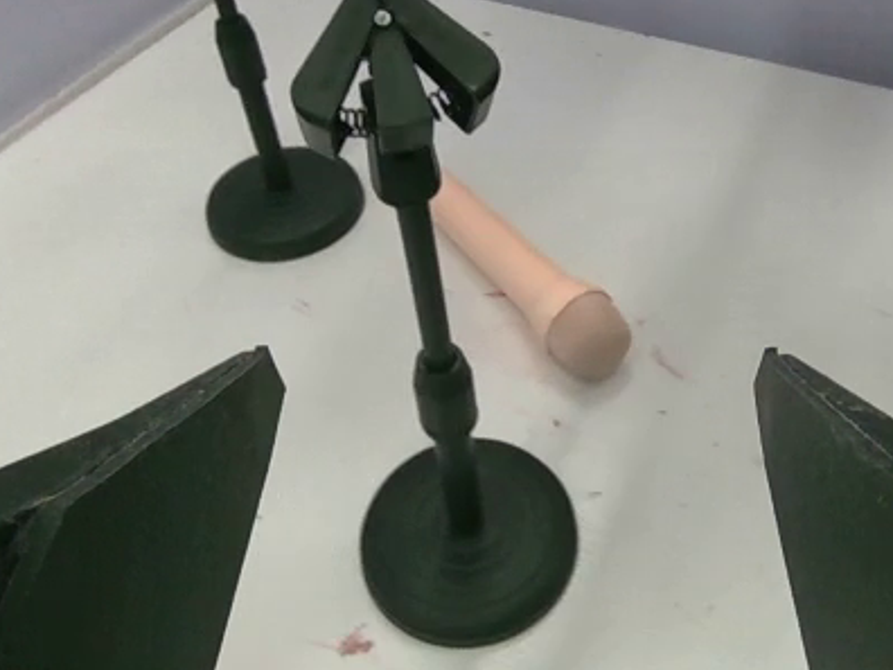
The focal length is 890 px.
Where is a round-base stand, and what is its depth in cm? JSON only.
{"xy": [449, 589], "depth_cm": 42.0}
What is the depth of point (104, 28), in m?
0.784
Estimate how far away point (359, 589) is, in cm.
43.4
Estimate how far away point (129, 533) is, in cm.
9.9
